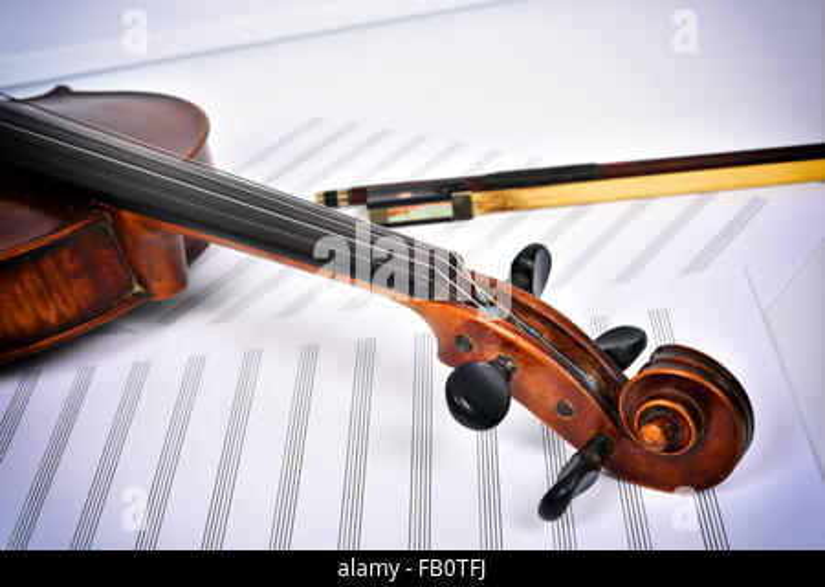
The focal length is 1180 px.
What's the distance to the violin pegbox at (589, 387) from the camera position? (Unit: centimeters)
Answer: 36.3
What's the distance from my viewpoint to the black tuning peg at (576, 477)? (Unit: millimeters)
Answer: 346
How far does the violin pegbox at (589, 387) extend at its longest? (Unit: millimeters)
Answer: 111
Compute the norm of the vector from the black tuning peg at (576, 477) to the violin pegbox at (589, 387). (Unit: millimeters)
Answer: 31
